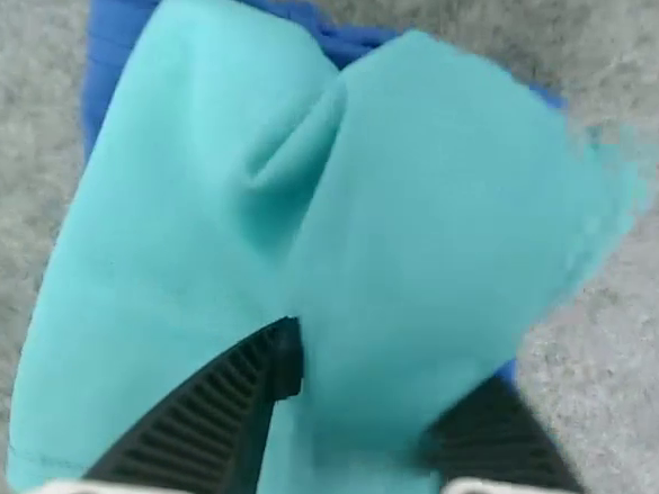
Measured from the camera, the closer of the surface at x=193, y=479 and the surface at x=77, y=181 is the surface at x=193, y=479.
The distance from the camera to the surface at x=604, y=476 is 21.7 cm.
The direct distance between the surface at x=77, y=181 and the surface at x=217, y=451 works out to 11.6 cm.
